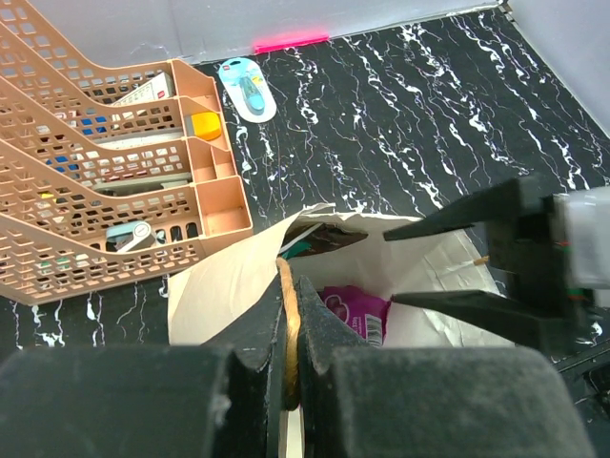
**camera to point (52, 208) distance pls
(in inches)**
I'd estimate 18.3 inches.

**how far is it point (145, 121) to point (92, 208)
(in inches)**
Best guess: 7.2 inches.

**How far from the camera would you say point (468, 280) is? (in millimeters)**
Its depth is about 373 millimeters.

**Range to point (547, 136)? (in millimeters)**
Point (547, 136) sits about 696 millimeters away.

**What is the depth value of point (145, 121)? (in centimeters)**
Roughly 59.6 centimeters from the viewpoint.

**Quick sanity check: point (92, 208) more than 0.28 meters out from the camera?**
Yes

